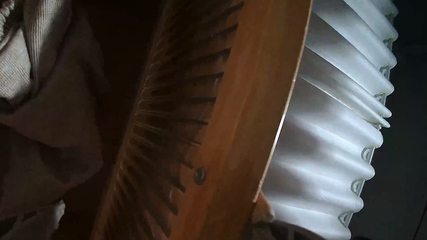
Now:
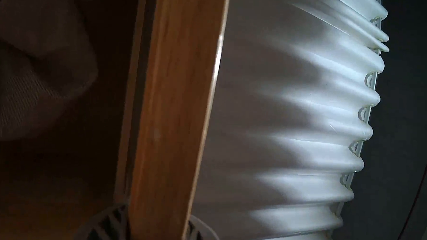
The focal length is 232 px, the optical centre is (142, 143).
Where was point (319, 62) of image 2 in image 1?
[318, 134]
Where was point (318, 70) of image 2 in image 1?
[316, 142]
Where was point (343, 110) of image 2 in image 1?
[337, 181]
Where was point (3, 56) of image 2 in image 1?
[15, 141]
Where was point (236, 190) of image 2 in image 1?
out of view
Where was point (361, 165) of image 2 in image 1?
[348, 236]
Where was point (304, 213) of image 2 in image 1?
out of view
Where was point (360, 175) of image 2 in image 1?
out of view
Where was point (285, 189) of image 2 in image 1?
out of view
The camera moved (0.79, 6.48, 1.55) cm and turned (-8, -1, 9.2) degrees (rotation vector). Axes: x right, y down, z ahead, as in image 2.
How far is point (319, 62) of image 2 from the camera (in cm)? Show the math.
Match in image 1: (318, 134)
Lens distortion: too large to triangulate
Depth ~ 112.3 cm
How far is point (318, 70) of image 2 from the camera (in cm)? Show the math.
Match in image 1: (316, 142)
Lens distortion: too large to triangulate
Depth ~ 113.2 cm
